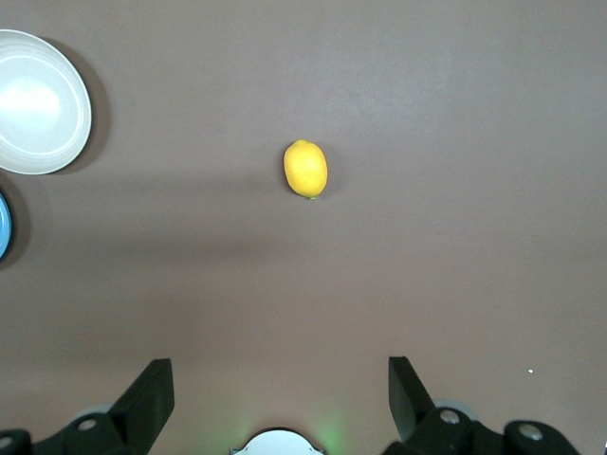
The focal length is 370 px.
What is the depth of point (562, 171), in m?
0.59
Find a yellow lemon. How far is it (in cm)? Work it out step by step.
Location: (305, 170)
Opposite edges: (305, 140), (305, 196)
Size in the image = 196 - 140 = 56 px
Actual size ≈ 8.2 cm
Depth = focal length × actual size / size in the image = 370 × 8.2 / 56 = 54.2 cm
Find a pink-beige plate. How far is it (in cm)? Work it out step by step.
Location: (38, 103)
Opposite edges: (45, 41), (45, 173)
Size in the image = 173 - 41 = 132 px
Actual size ≈ 19.0 cm
Depth = focal length × actual size / size in the image = 370 × 19.0 / 132 = 53.3 cm
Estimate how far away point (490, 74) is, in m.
0.55
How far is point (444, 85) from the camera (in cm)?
55.7
